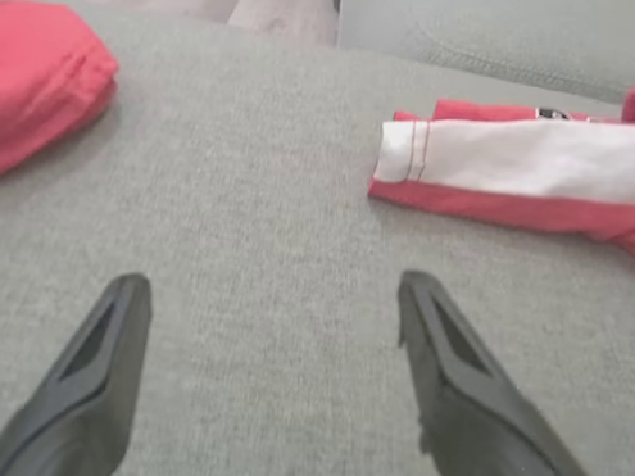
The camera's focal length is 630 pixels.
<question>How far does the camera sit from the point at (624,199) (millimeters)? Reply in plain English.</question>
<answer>The point at (624,199) has a depth from the camera of 240 millimeters.</answer>
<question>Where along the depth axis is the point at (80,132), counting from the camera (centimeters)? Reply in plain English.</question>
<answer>From the viewpoint of this photo, the point at (80,132) is 24.7 centimeters away.</answer>
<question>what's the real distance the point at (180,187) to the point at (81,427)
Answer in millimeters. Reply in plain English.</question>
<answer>The actual distance between the point at (180,187) and the point at (81,427) is close to 164 millimeters.</answer>
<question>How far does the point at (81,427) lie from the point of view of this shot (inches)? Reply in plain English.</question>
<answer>The point at (81,427) sits 2.9 inches from the camera.</answer>
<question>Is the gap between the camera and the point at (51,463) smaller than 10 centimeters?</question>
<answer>yes</answer>
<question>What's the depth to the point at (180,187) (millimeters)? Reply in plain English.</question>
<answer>The camera is separated from the point at (180,187) by 231 millimeters.</answer>
